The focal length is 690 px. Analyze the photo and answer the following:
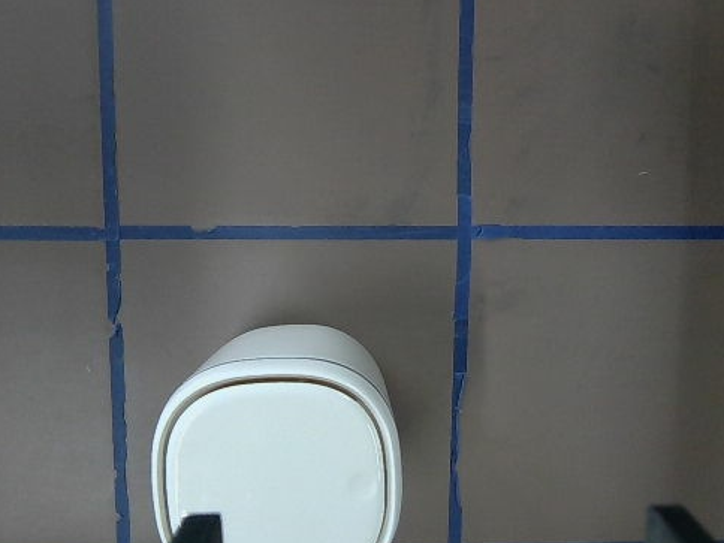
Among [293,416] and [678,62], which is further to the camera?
[678,62]

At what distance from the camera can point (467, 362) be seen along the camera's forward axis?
49.6 cm

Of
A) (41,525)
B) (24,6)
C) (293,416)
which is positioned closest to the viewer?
(293,416)

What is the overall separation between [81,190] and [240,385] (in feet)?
0.68

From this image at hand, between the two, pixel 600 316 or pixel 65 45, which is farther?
pixel 600 316

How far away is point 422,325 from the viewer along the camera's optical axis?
0.49 meters

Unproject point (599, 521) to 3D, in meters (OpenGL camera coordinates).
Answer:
(0.178, -0.188, -0.514)

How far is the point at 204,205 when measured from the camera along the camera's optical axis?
479mm

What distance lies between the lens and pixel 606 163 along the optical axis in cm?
47.6

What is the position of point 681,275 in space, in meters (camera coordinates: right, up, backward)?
(0.229, -0.003, -0.488)

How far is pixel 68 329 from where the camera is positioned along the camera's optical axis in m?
0.49

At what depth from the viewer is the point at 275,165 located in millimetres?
475

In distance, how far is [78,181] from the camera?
18.70 inches

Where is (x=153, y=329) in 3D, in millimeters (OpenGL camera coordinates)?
(-147, -41, -492)

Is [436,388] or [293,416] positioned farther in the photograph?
[436,388]

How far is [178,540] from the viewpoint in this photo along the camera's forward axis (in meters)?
0.13

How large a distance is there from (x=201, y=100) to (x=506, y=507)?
1.196ft

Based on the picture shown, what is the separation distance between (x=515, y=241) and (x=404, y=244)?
78 millimetres

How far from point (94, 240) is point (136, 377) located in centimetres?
10.1

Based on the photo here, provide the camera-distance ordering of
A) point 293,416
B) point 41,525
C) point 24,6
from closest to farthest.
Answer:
point 293,416
point 24,6
point 41,525

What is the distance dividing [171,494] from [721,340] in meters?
0.39

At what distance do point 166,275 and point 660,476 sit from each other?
38.9 centimetres

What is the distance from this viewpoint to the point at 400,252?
19.09 inches
